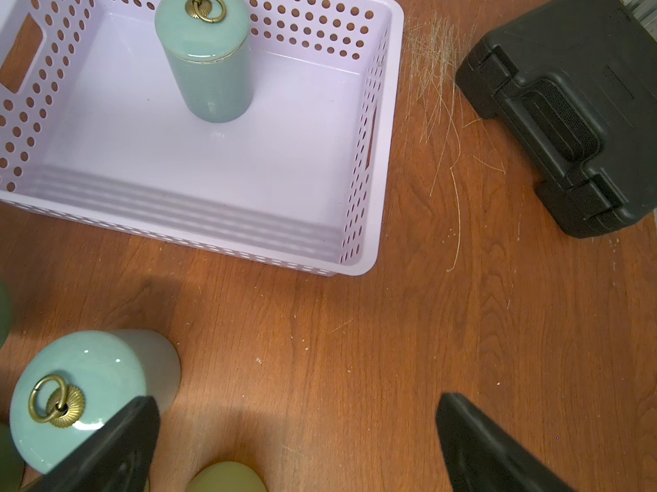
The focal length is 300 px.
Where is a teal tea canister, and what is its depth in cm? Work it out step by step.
Position in the image: (200, 19)
Endpoints: (167, 57), (250, 52)
Apparent size = √((250 − 167)² + (57 − 52)²) = 83 px
Actual size ≈ 7.1 cm
Distance = focal length × actual size ÷ apparent size = 300 × 7.1 ÷ 83 = 25.7 cm
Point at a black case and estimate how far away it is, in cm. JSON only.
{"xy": [618, 128], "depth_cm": 29.0}
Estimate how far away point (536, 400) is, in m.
0.291
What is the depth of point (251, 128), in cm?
32.4
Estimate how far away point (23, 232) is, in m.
0.280
